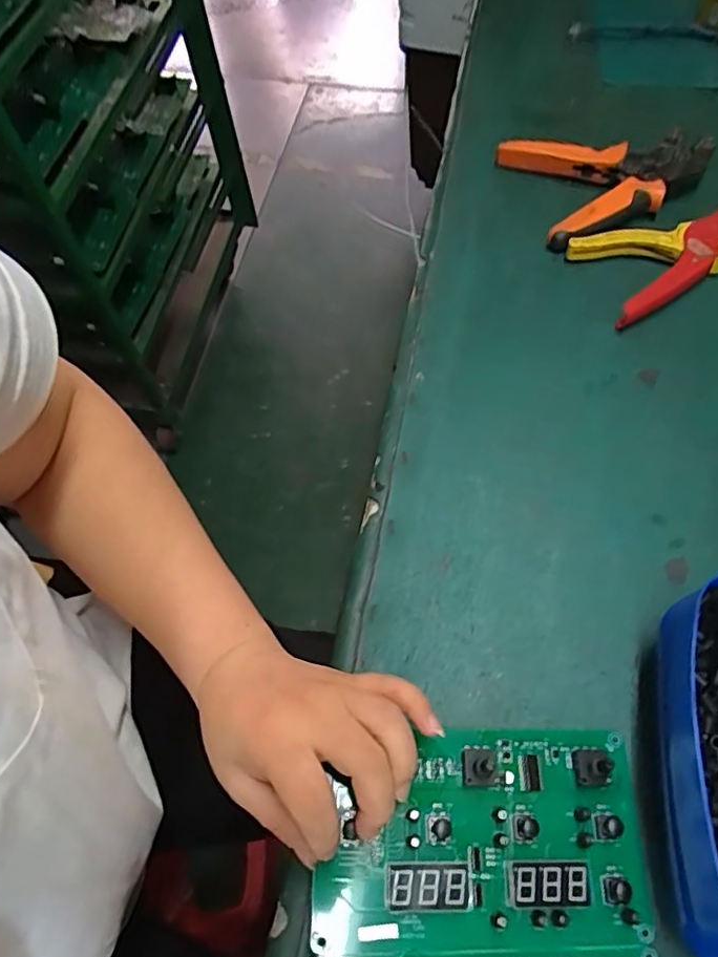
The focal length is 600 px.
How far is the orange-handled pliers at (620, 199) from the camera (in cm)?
52.6
